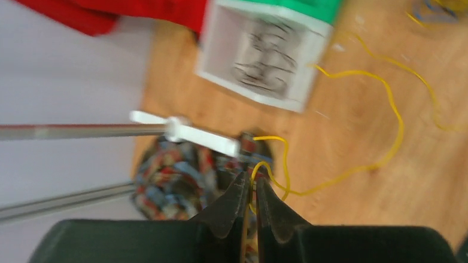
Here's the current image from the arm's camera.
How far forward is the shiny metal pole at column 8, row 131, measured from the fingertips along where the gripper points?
~14.8 centimeters
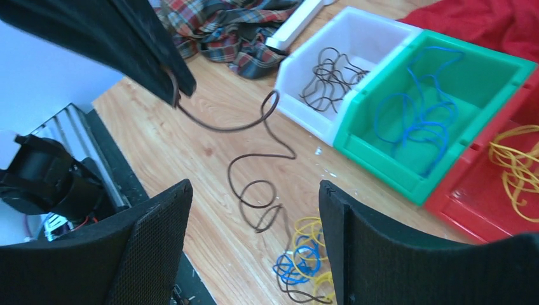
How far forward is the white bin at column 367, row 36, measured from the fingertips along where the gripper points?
~31.1 centimeters
